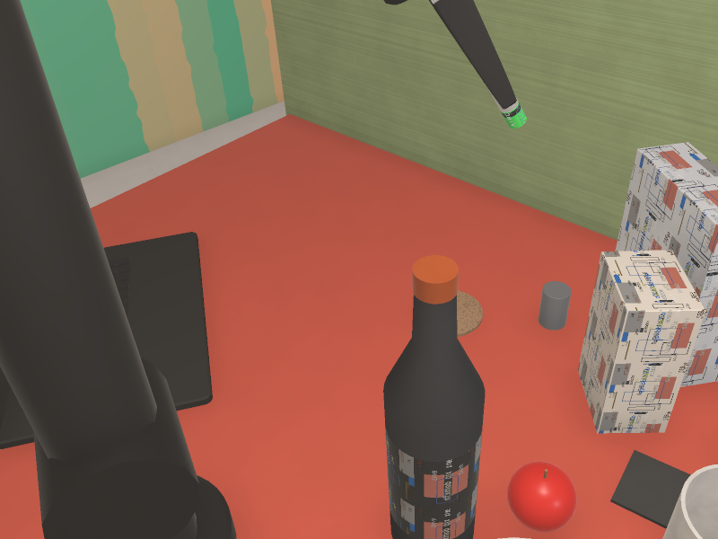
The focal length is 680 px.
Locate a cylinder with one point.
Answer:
(554,305)

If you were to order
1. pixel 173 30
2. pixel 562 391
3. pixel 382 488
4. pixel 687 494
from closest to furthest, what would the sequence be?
pixel 687 494 < pixel 382 488 < pixel 562 391 < pixel 173 30

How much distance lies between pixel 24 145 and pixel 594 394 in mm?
579

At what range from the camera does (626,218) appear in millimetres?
775

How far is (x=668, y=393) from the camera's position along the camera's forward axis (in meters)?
0.654

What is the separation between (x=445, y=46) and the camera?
39.27 inches

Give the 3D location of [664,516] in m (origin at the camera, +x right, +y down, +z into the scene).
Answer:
(0.277, 0.224, 0.613)

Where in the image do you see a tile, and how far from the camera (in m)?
(650,489), 0.636 m

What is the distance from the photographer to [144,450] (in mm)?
466

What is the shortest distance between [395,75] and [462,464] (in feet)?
2.446

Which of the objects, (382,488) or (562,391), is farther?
(562,391)

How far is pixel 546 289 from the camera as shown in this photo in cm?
80.0

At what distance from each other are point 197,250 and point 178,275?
5.9cm

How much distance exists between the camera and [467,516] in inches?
22.16

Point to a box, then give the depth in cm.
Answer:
(638, 340), 61.2 cm

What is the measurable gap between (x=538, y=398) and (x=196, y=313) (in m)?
0.432

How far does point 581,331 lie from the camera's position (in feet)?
2.664

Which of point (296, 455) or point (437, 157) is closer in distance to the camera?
point (296, 455)

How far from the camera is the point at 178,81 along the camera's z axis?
2.586 meters

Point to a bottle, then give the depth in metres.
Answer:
[433,416], 0.476 metres

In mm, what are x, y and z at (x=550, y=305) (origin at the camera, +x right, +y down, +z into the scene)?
(226, 43, 796)
